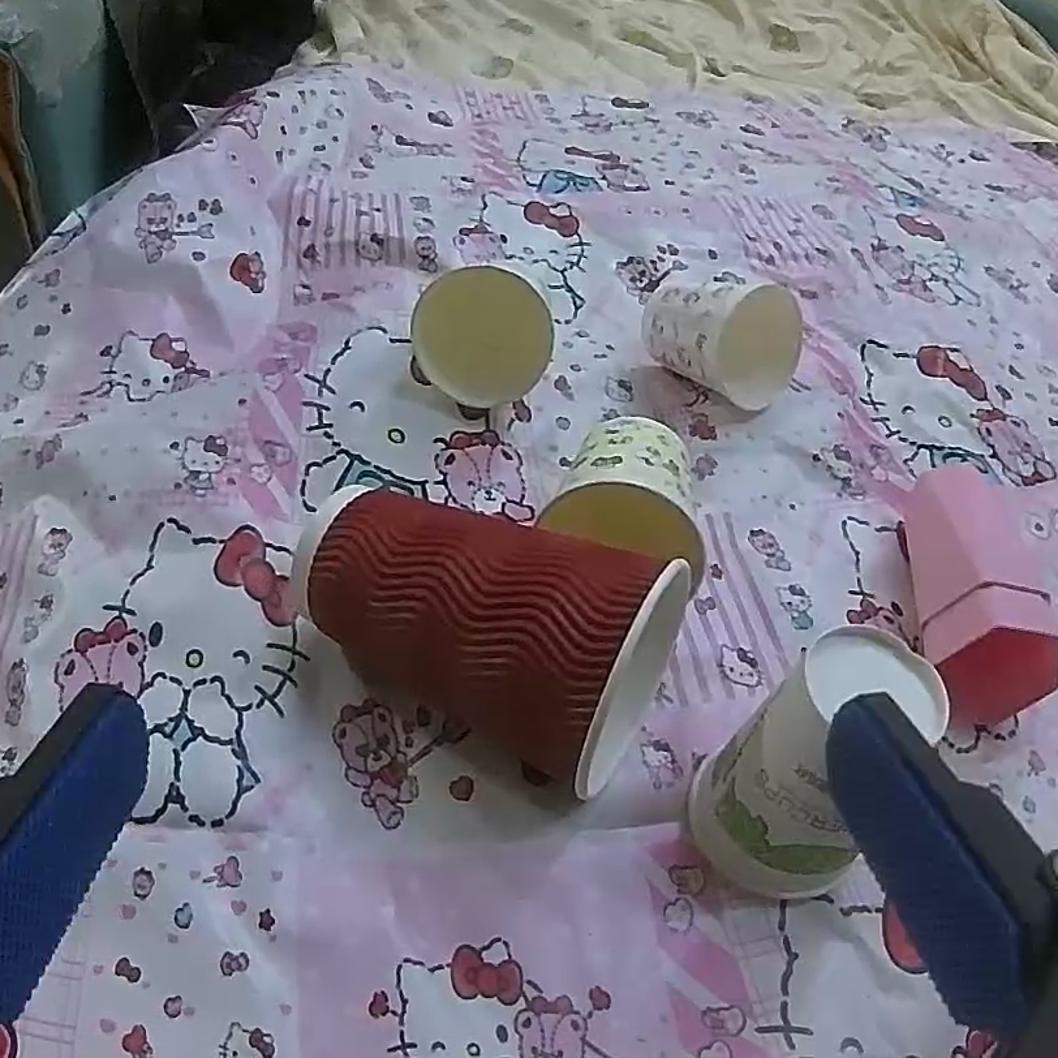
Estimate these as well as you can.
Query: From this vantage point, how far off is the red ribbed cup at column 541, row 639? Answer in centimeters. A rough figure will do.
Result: 24 cm.
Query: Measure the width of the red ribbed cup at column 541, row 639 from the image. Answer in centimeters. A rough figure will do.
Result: 7 cm.
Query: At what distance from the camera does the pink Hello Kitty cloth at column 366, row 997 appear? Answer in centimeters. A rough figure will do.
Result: 21 cm.
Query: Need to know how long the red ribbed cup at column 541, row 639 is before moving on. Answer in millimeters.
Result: 137 mm.
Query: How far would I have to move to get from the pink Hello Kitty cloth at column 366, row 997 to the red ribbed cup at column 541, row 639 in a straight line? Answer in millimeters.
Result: 128 mm.
